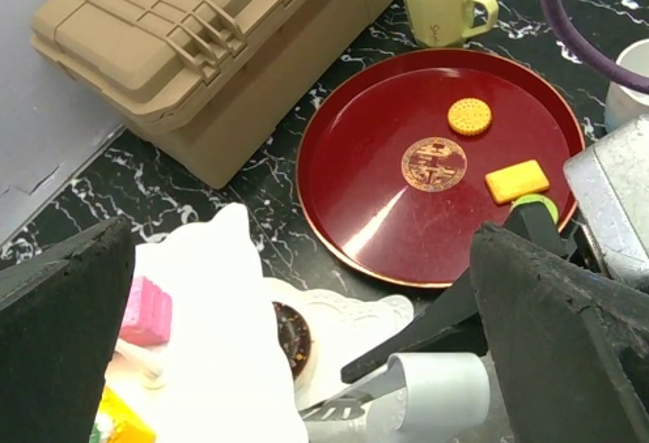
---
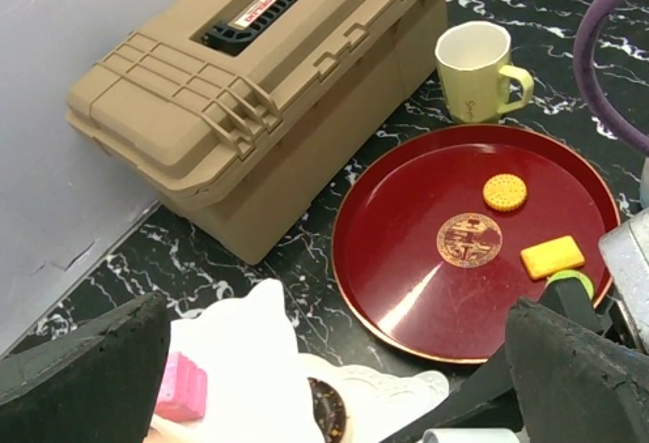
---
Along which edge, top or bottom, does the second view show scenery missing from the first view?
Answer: Top
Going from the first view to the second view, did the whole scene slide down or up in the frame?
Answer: Down
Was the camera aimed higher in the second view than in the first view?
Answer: Yes
